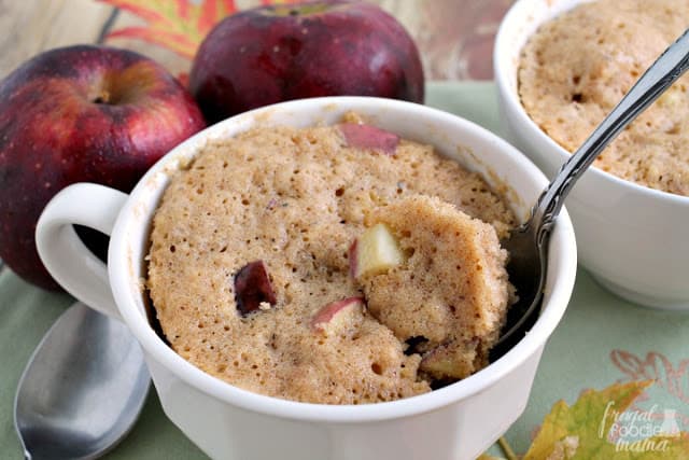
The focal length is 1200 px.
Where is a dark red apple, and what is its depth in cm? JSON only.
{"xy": [253, 288], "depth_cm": 30.1}
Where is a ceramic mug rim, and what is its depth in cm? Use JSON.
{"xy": [324, 409], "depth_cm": 26.5}
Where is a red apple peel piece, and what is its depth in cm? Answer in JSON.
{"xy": [369, 138], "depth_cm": 33.6}
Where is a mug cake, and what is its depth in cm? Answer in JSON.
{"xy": [331, 265], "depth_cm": 30.8}
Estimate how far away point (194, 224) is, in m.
0.313
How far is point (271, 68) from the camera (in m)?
0.389
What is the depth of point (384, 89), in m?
0.396
